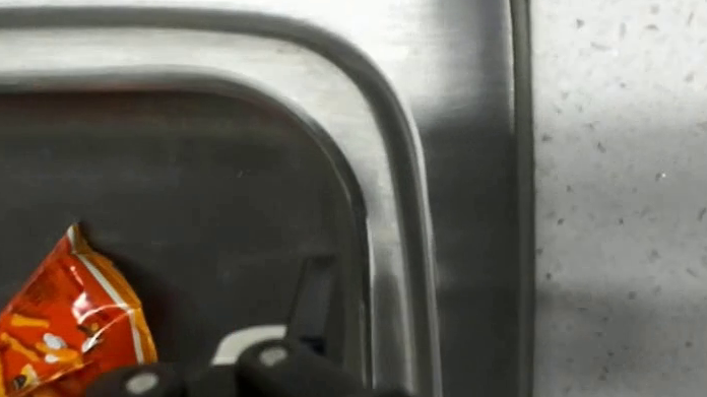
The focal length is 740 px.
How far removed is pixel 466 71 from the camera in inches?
8.05

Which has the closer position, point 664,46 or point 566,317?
point 664,46

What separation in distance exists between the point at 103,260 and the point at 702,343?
0.268 m

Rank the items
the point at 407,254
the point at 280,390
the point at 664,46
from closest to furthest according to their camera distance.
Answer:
the point at 280,390 < the point at 664,46 < the point at 407,254

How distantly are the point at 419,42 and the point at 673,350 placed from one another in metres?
0.122

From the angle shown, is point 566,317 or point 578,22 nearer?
point 578,22

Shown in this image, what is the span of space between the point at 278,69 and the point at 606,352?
13.1 cm

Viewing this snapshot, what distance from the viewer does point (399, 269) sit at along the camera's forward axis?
225mm

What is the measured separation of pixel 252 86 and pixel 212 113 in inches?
5.15

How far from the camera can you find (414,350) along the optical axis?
23.1 cm

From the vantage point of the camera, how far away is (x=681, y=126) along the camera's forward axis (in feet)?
0.669

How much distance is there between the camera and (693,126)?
0.204 meters

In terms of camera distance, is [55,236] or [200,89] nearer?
[200,89]

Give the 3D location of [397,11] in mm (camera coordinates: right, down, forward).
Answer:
(12, -51, 202)

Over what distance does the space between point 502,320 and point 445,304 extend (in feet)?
0.059

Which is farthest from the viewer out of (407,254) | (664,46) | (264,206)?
(264,206)

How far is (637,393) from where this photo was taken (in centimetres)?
22.7

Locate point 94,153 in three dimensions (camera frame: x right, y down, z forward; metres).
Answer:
(-0.122, -0.021, 0.359)

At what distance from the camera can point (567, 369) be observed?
0.227 m

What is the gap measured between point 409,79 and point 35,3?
0.107m

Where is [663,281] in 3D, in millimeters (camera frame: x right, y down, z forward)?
(93, 25, 216)

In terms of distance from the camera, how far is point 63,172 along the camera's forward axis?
0.364 metres

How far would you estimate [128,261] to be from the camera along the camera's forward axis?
37.4 centimetres
